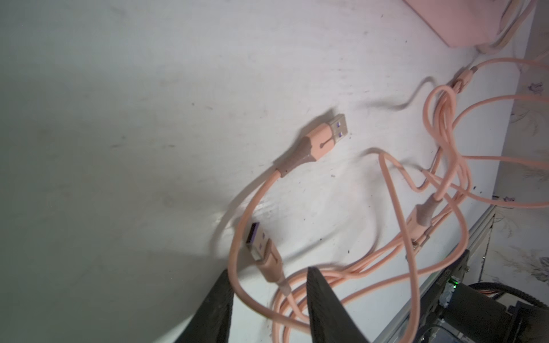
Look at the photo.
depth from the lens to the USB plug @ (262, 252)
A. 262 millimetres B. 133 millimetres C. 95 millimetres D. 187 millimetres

C

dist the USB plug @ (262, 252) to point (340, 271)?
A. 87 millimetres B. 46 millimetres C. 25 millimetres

A

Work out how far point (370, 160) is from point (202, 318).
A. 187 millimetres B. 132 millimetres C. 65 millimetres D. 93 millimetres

B

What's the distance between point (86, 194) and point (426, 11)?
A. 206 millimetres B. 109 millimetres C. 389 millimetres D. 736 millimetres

A

